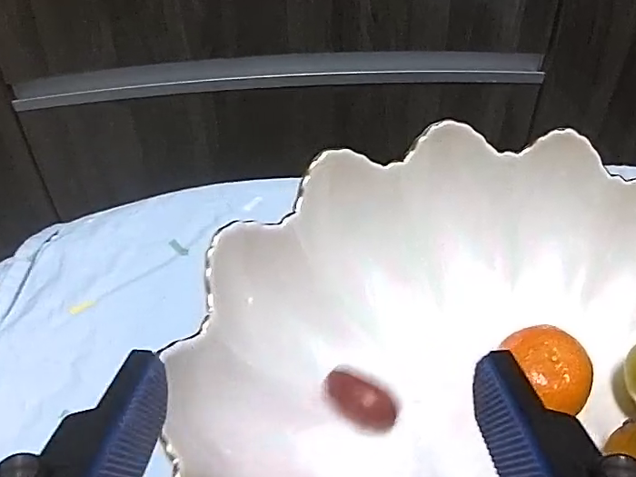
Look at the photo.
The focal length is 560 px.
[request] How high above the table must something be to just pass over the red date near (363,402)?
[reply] 2.8 centimeters
